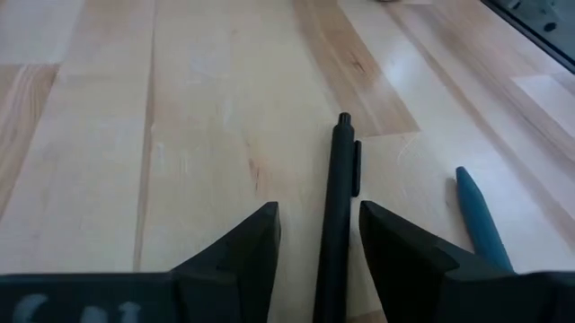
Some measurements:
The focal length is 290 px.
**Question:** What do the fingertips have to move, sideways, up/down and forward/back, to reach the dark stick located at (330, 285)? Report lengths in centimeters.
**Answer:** Along the gripper's own axes, the dark stick located at (330, 285) is offset from the fingertips by 0.3 centimetres right, 1.2 centimetres down and 2.3 centimetres back.

